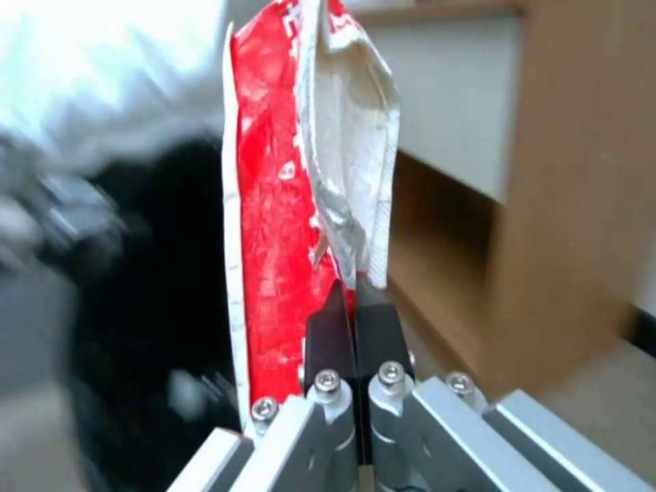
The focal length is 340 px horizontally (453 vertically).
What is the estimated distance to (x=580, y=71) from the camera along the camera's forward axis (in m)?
0.33

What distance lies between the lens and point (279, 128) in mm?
141

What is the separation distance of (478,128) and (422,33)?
126mm

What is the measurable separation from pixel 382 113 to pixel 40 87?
0.59 metres

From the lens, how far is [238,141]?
0.14 m

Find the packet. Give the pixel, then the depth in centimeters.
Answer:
(300, 191), 13.3 centimeters

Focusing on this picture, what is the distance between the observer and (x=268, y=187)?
0.14 m

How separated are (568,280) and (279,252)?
437 millimetres

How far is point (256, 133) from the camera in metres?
0.14

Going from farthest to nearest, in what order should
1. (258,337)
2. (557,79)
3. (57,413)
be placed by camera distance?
(57,413) → (557,79) → (258,337)

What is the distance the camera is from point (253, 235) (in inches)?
5.30

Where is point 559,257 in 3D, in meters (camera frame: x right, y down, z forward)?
(0.283, 0.014, 0.405)

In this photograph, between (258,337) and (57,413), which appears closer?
(258,337)

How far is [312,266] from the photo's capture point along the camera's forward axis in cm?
12.8

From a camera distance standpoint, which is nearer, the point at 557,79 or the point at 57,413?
the point at 557,79

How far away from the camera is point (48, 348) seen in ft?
2.07

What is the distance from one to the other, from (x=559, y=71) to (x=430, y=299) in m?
0.38

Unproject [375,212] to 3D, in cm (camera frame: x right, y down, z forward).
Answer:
(2.0, -0.9, 14.2)
